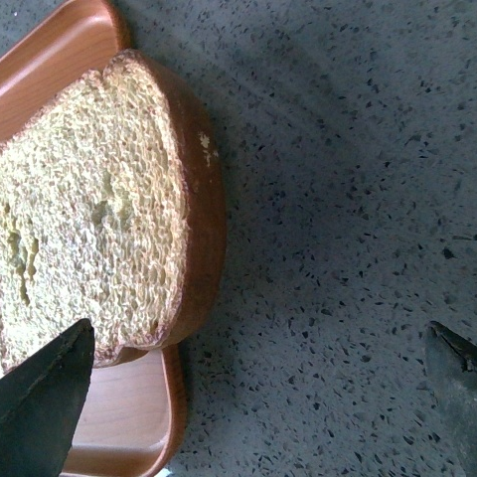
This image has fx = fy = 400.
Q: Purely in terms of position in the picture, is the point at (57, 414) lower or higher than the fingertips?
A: lower
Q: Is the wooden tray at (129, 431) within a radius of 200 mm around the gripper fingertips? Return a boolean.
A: true
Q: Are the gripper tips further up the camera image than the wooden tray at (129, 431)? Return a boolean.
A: true
